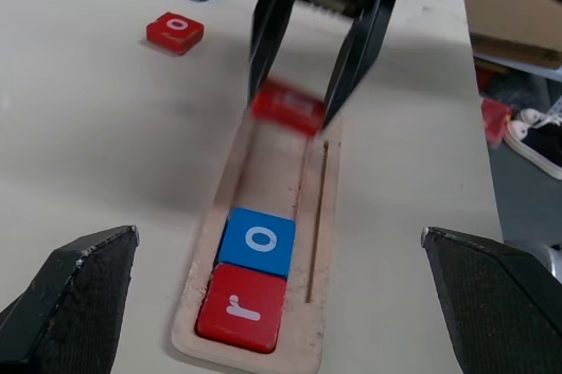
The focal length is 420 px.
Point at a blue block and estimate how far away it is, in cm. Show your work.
Location: (258, 242)
Edges: (224, 233), (291, 249)
Size in the image = √((291 - 224)² + (249 - 233)²) = 69 px
Actual size ≈ 2.9 cm
Depth = focal length × actual size / size in the image = 420 × 2.9 / 69 = 17.7 cm
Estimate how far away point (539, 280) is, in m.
0.069
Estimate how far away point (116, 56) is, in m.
0.272
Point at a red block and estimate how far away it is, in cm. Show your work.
Location: (241, 309)
Edges: (206, 298), (280, 318)
Size in the image = √((280 - 206)² + (318 - 298)²) = 77 px
Actual size ≈ 2.9 cm
Depth = focal length × actual size / size in the image = 420 × 2.9 / 77 = 15.8 cm
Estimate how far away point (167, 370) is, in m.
0.150
